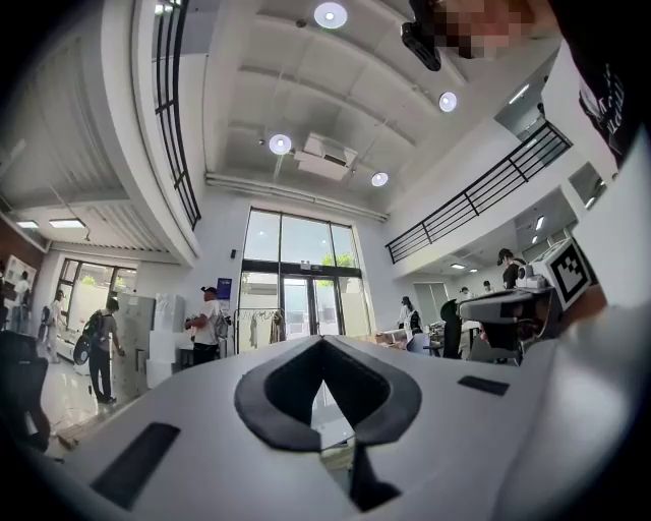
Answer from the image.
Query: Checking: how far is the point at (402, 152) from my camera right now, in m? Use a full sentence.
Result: In camera coordinates, the point at (402, 152) has a depth of 4.00 m.
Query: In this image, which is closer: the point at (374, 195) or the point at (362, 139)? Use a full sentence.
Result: Of the point at (374, 195) and the point at (362, 139), the lower depth value goes to the point at (362, 139).
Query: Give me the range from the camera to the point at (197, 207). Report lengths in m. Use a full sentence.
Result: In camera coordinates, the point at (197, 207) has a depth of 2.70 m.
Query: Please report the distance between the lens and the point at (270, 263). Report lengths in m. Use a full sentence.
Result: Relative to the camera, the point at (270, 263) sits at a depth of 3.57 m.
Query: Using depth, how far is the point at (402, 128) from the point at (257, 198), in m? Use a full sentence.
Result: The actual distance between the point at (402, 128) and the point at (257, 198) is close to 4.75 m.
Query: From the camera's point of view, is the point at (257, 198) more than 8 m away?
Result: No
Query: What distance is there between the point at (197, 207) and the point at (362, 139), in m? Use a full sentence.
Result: The distance from the point at (197, 207) to the point at (362, 139) is 4.66 m.
